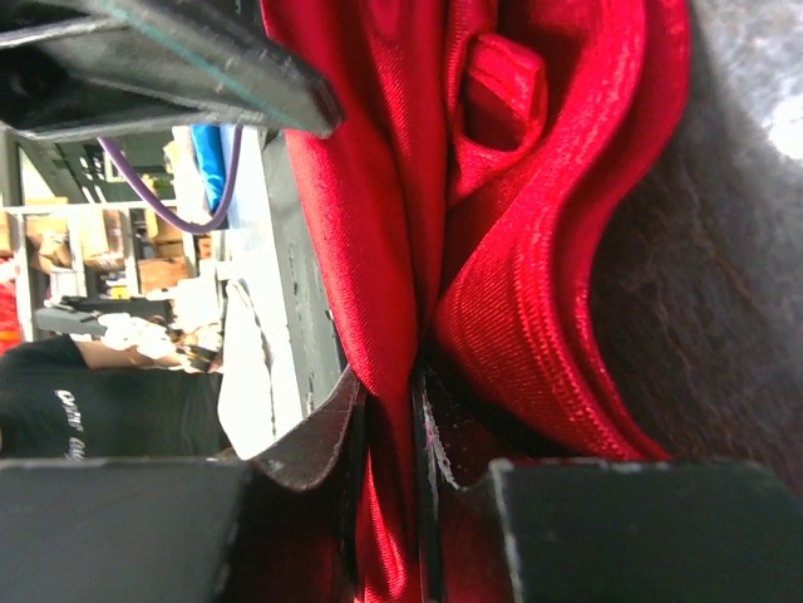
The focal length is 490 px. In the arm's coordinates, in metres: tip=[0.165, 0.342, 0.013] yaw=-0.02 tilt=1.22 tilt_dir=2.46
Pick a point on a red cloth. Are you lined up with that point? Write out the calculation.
Red cloth: at (481, 162)
Going straight down, the gripper lands at: (425, 365)
Offset right in the picture ≈ 0.041 m
Offset up in the picture ≈ 0.060 m
Picture right, in the arm's axes = (cos(yaw), sin(yaw)) = (cos(-0.02), sin(-0.02)) = (1.000, -0.020)
Picture up, in the arm's axes = (-sin(yaw), cos(yaw)) = (0.020, 1.000)
Move = offset right * picture right + offset up * picture up = 0.041 * (1.000, -0.020) + 0.060 * (0.020, 1.000) = (0.042, 0.059) m
Goal = tip + move = (0.165, 0.342) + (0.042, 0.059) = (0.207, 0.401) m
Distance to move = sqrt(0.042^2 + 0.059^2) = 0.072 m
Lined up (within 0.02 m)? 0.072 >= 0.02, so no
